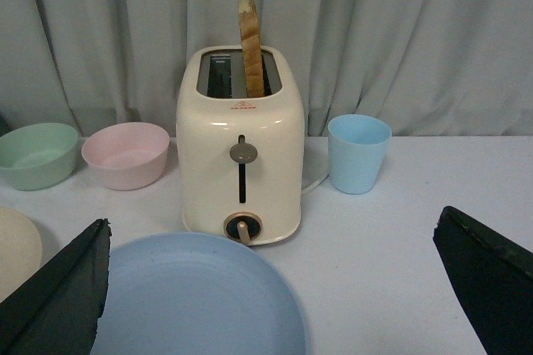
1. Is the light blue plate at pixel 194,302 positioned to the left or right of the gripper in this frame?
The answer is left.
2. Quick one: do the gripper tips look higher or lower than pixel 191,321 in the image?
The gripper tips are higher in the image.
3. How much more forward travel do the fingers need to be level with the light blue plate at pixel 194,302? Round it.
Roughly 16 centimetres ahead of the tips.
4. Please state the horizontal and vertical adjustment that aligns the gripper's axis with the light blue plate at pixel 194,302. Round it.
Move 4 centimetres to the left and 25 centimetres down.
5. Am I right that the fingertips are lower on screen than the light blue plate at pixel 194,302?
No.
